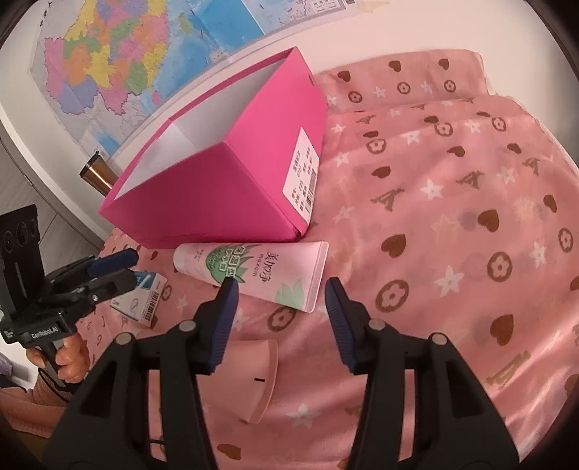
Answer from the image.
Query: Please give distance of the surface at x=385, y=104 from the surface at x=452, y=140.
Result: Estimated: 5.7 in.
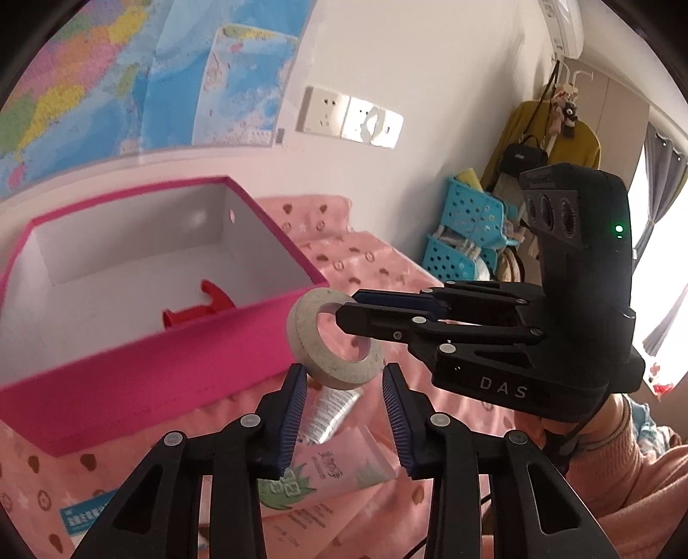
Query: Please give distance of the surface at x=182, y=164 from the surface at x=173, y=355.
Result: Estimated: 11.3 in.
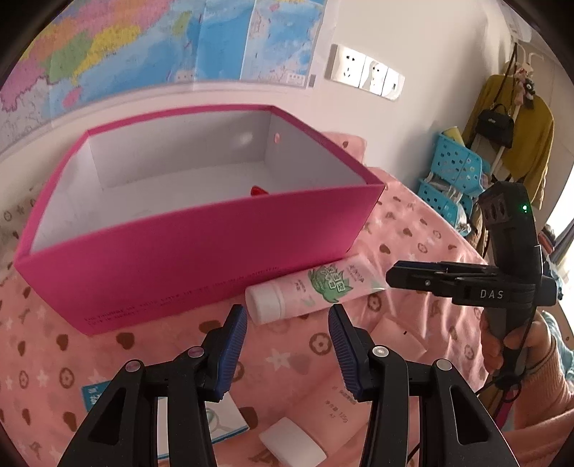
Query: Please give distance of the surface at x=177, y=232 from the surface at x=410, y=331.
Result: Estimated: 8.5 in.
